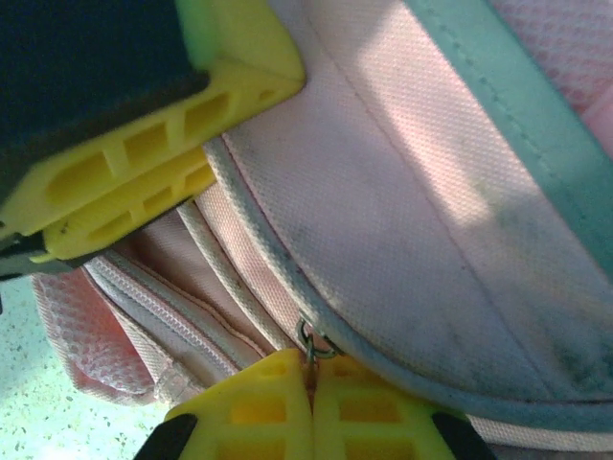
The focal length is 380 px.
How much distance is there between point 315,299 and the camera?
74 mm

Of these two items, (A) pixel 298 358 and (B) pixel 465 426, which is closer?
(B) pixel 465 426

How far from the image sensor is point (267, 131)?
0.077m

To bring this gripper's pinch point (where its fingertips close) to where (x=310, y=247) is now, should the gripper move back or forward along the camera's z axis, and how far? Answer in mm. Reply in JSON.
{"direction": "back", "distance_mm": 19}

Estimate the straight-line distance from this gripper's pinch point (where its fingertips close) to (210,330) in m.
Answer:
0.040

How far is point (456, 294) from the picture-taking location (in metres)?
0.072

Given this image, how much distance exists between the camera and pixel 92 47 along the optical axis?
4.7 centimetres

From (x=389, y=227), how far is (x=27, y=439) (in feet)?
0.816

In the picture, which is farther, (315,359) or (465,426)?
(315,359)

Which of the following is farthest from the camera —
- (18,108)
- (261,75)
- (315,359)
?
(315,359)

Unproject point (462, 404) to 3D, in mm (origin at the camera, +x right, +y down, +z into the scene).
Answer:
(28, 31, 67)

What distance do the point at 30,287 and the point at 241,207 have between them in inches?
8.28

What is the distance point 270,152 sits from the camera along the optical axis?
7.6cm

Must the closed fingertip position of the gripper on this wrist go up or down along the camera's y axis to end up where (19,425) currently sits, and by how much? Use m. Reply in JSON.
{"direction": "down", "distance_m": 0.075}

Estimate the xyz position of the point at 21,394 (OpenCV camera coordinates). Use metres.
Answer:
(-0.164, 0.092, 0.213)

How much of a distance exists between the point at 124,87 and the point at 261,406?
0.058 metres

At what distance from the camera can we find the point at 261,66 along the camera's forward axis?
6.3cm

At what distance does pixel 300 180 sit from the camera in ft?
0.245

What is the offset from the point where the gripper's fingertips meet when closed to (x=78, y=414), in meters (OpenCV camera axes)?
(-0.124, 0.062, 0.105)

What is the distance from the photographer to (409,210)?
73 mm

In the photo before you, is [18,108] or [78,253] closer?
[18,108]

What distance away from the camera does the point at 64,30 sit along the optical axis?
0.046m

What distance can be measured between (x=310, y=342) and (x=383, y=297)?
0.93 inches

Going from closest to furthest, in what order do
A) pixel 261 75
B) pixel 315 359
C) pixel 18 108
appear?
pixel 18 108 < pixel 261 75 < pixel 315 359

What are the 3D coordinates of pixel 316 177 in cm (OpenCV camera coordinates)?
(0.2, -1.1, 7.5)
